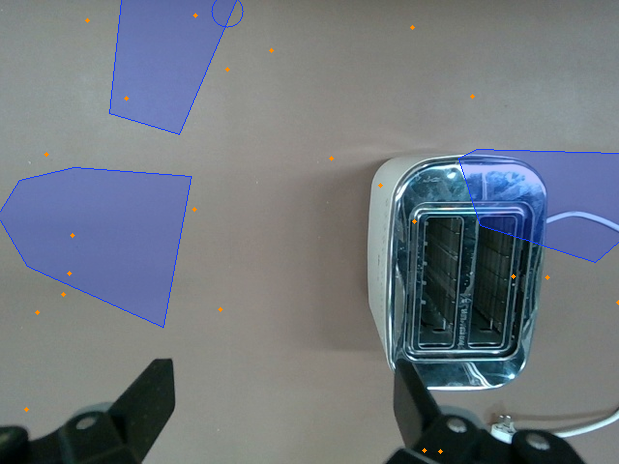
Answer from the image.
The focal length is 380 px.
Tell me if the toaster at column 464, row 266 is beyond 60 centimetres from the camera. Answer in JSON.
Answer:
{"value": false}
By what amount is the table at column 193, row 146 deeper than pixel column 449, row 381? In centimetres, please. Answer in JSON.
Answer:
{"value_cm": 13.3}
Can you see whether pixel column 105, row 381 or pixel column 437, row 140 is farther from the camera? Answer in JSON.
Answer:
{"value": "pixel column 105, row 381"}
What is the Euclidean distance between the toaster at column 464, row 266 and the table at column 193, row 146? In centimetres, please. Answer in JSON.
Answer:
{"value_cm": 38.6}
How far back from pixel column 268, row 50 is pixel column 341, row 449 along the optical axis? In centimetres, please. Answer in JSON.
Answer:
{"value_cm": 12.6}
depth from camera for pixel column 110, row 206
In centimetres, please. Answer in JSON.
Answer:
{"value_cm": 54.3}
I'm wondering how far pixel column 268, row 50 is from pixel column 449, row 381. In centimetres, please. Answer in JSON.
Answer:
{"value_cm": 46.3}
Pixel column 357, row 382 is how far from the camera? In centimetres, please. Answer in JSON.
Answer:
{"value_cm": 59.9}
